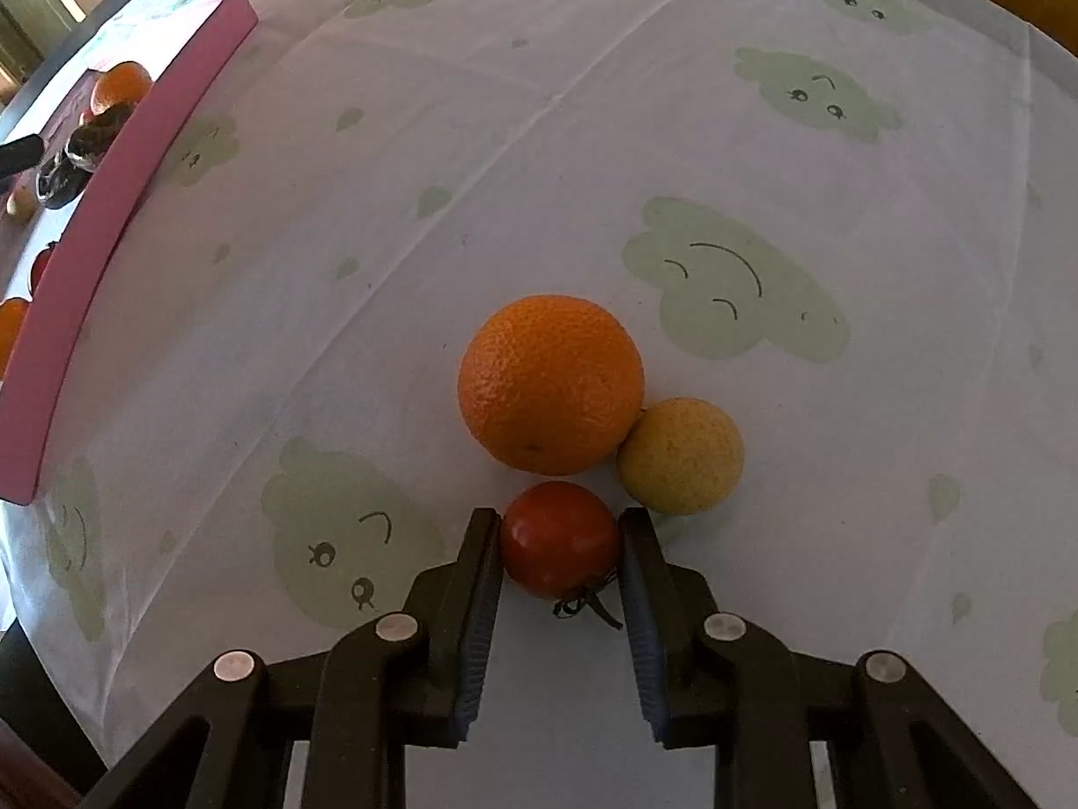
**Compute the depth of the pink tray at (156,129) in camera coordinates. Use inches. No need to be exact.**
7 in.

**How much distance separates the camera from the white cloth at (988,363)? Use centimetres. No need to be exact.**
12 cm.

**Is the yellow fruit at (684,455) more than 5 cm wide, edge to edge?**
No.

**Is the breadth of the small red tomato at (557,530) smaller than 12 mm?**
No.

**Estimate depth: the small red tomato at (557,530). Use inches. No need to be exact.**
4 in.

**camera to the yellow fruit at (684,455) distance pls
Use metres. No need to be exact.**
0.11 m.

